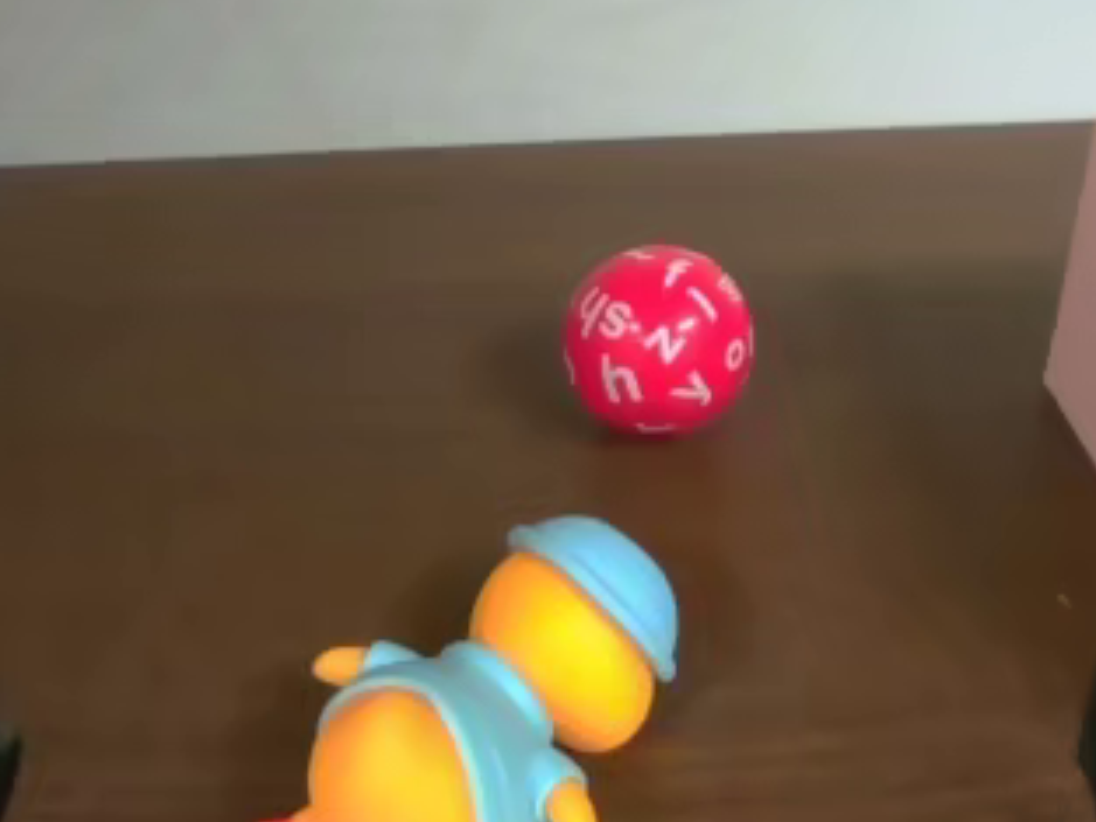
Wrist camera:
With only the camera's flash lighting them and equally reflective surfaces, which should I tell someone will look brighter, the red ball or the duck?
Answer:
The duck
Rotate the picture 90 degrees clockwise. Does the red ball end up above or below the duck?
Answer:
Below
Turn the photo upside down with a half-turn. Is the red ball then to the left or right of the duck?
Answer:
Left
